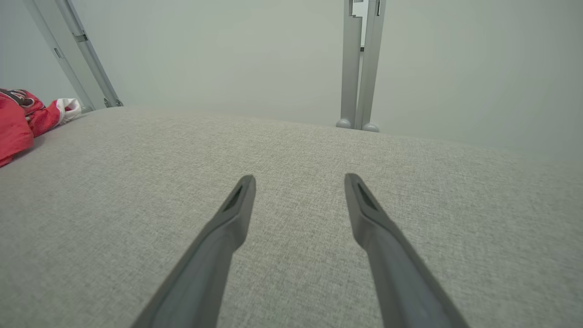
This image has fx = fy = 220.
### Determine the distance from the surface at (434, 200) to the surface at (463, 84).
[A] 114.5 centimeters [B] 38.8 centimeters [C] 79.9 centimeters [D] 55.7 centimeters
[B]

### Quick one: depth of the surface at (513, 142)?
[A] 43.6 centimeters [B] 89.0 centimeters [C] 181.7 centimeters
[A]

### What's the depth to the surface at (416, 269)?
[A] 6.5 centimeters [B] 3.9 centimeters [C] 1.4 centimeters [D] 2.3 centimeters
[A]

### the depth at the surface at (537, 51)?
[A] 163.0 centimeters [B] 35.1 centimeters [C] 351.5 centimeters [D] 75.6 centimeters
[B]

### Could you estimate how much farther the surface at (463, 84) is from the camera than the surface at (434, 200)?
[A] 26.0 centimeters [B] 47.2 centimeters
[A]

